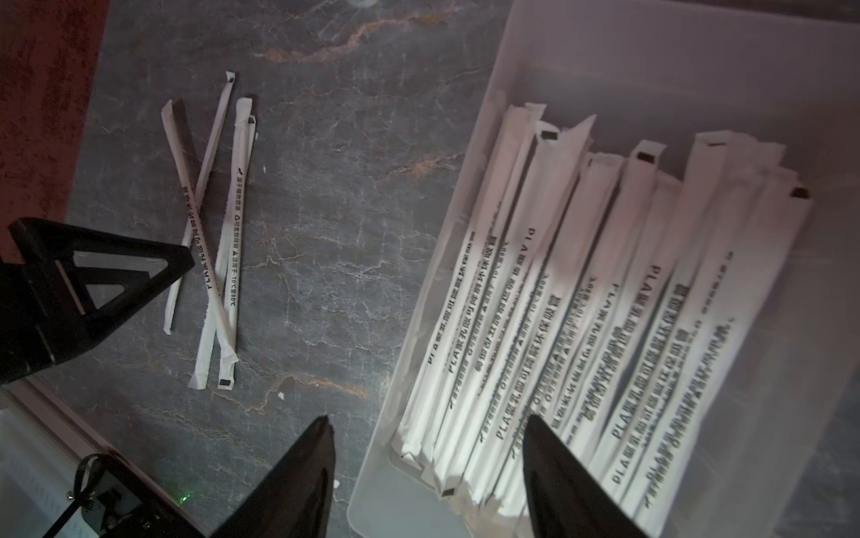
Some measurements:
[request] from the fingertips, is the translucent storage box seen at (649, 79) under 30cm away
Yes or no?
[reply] yes
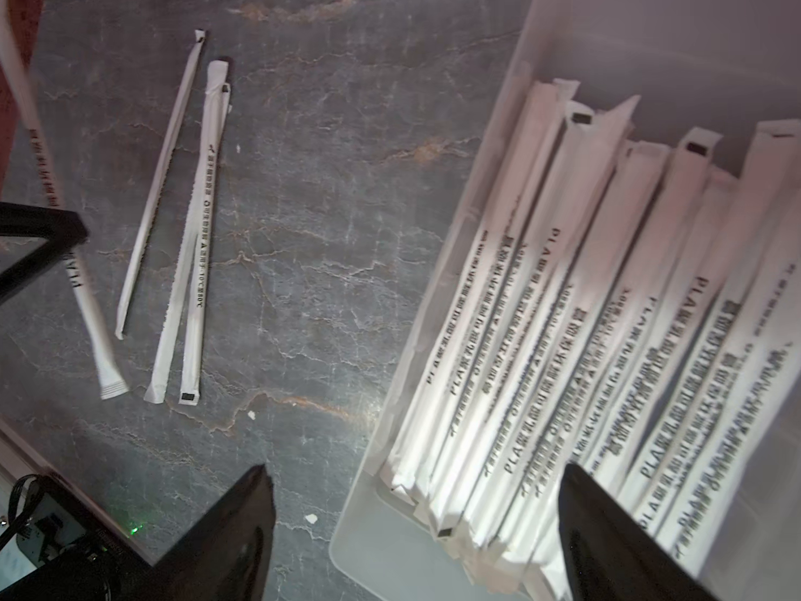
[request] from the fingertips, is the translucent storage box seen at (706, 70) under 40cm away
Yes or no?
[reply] yes
